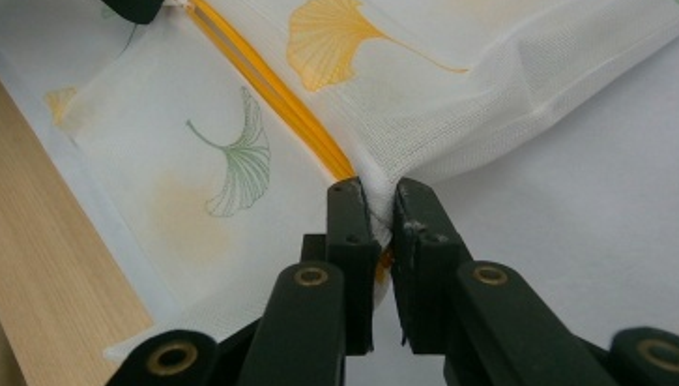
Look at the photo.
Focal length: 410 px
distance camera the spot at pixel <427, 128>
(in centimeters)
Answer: about 12.1 centimeters
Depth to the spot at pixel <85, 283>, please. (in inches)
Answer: about 7.8 inches
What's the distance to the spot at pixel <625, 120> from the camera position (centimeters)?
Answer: about 15.0 centimeters
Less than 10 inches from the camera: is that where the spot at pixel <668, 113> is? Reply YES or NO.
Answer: YES
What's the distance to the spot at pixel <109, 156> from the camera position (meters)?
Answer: about 0.213 meters
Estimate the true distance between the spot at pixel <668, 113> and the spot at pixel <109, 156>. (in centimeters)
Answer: about 25.0 centimeters
